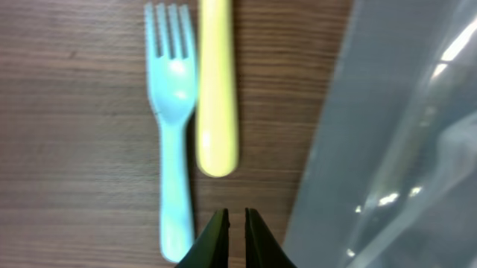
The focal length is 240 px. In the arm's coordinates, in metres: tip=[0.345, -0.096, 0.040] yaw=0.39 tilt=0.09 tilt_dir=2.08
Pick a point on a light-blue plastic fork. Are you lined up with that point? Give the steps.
Light-blue plastic fork: pixel (171, 66)
Going straight down, the gripper lands at: (238, 163)
Gap right in the image ≈ -0.034 m
Gap up in the image ≈ 0.055 m
Image right, in the arm's axes = (cos(yaw), sin(yaw)) = (cos(0.39), sin(0.39)) = (0.925, 0.380)
Image up, in the arm's axes = (-sin(yaw), cos(yaw)) = (-0.380, 0.925)
Move = gap right × image right + gap up × image up = -0.034 × (0.925, 0.380) + 0.055 × (-0.380, 0.925) = (-0.052, 0.038) m
New position = tip + move = (0.345, -0.096) + (-0.052, 0.038) = (0.293, -0.058) m
Length of the move = √((-0.052)² + 0.038²) = 0.064 m
Lined up (within 0.02 m)? 0.064 ≥ 0.02, so no
